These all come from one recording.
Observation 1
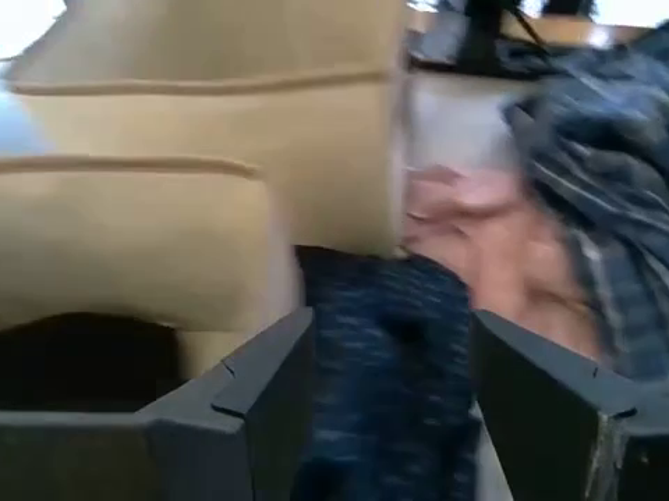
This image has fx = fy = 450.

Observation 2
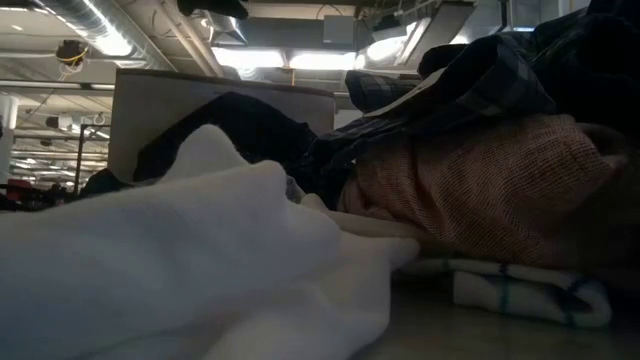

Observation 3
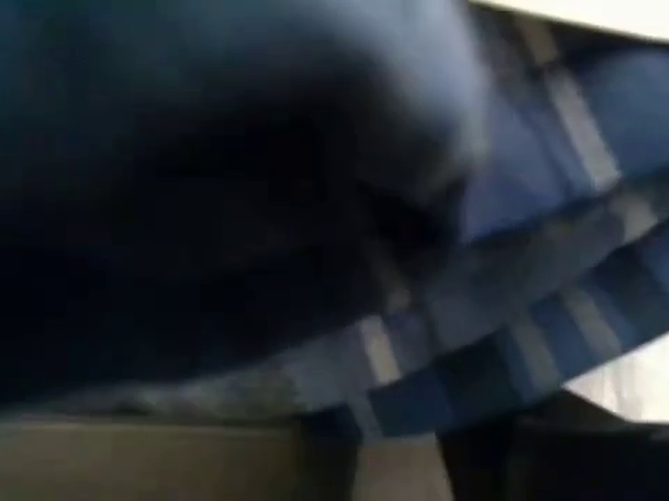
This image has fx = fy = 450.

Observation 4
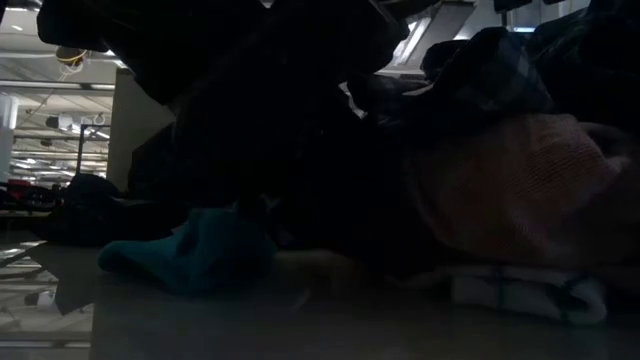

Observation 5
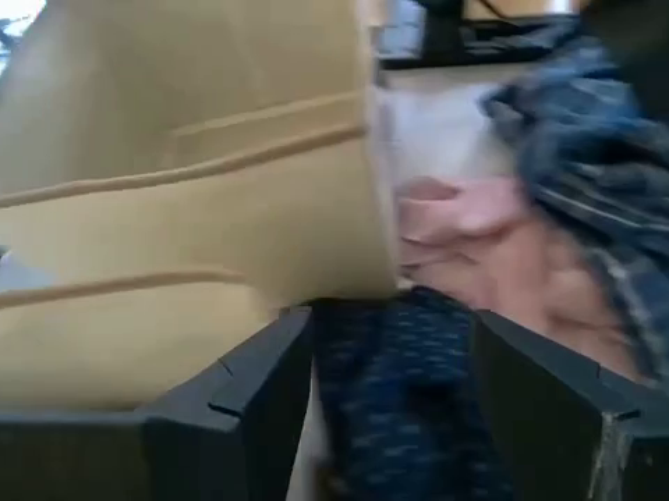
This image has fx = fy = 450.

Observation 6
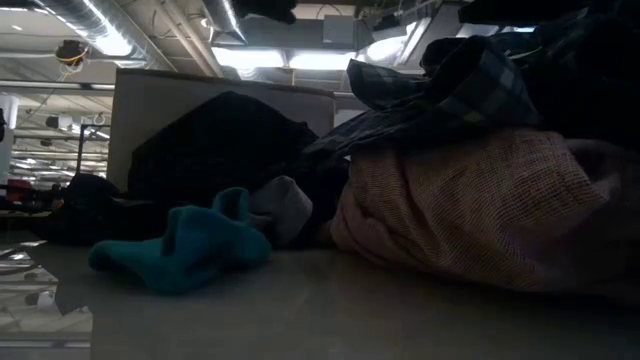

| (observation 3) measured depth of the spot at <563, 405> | 61 millimetres. |
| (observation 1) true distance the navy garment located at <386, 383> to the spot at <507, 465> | 148 millimetres. |
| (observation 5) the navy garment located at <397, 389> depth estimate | 250 millimetres. |
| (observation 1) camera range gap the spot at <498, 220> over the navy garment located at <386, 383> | 149 millimetres. |
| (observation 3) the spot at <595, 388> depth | 84 millimetres. |
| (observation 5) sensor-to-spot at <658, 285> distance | 273 millimetres. |
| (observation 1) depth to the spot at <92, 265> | 333 millimetres. |
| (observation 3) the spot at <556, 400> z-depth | 63 millimetres. |
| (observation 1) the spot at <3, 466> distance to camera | 35 millimetres. |
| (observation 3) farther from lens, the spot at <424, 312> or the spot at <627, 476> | The spot at <424, 312>. |
